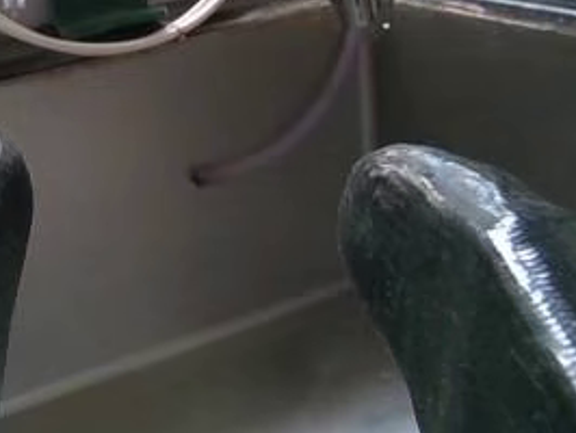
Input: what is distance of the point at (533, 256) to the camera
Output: 0.074 meters
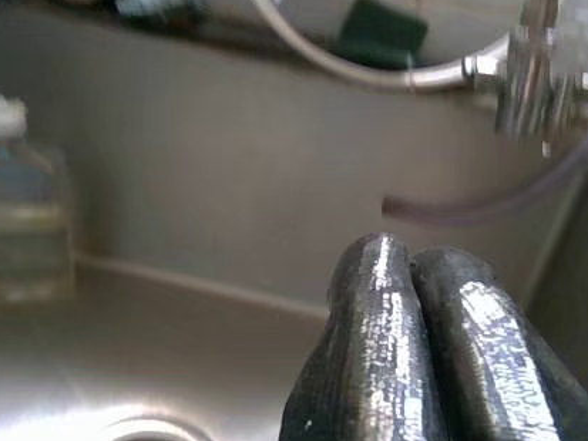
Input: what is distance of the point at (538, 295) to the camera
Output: 0.458 meters
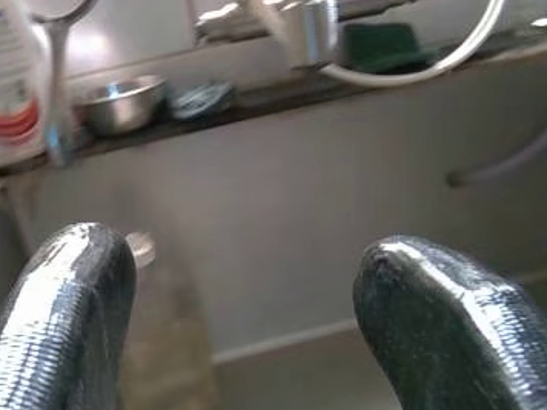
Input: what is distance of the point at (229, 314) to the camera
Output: 0.595 meters
